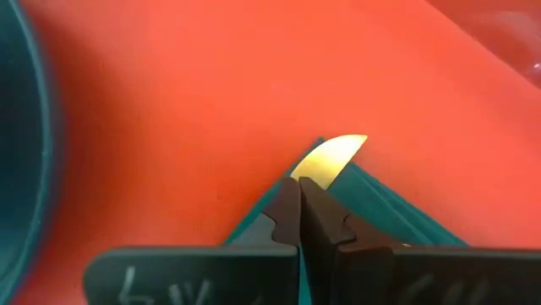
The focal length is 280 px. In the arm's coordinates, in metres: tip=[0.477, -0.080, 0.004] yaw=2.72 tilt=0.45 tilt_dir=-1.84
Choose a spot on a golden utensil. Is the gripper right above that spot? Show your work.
Golden utensil: pixel (331, 157)
Going straight down, the gripper lands at: (296, 197)
Gap right in the picture ≈ 0.015 m
Gap up in the picture ≈ 0.018 m
Picture right, in the arm's axes = (cos(yaw), sin(yaw)) = (cos(2.72), sin(2.72)) = (-0.912, 0.409)
Picture up, in the arm's axes = (-sin(yaw), cos(yaw)) = (-0.409, -0.912)
Move = gap right · picture right + gap up · picture up = 0.015 · (-0.912, 0.409) + 0.018 · (-0.409, -0.912) = (-0.021, -0.010) m
Target = tip + move = (0.477, -0.080) + (-0.021, -0.010) = (0.456, -0.090) m
Distance to move = √((-0.021)² + (-0.010)²) = 0.023 m
Lined up (within 0.02 m)? 0.023 ≥ 0.02, so no
